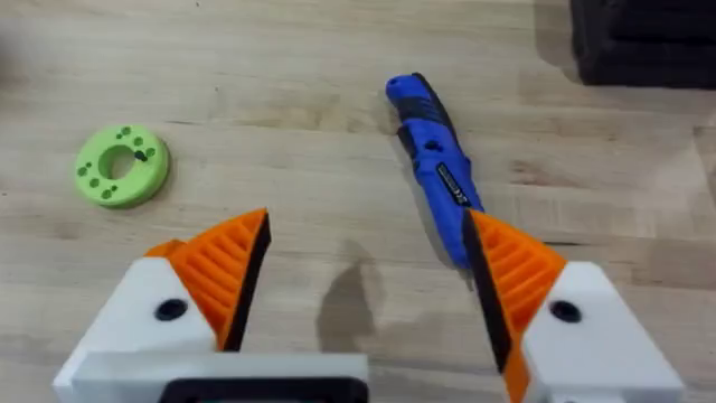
the disc near column 120, row 166 distance from the screwdriver near column 436, row 162 ... 32.8 centimeters
measured depth of the screwdriver near column 436, row 162 ... 38.1 centimeters
the disc near column 120, row 166 range from camera ... 43.0 centimeters
object width the disc near column 120, row 166 ... 9.3 centimeters
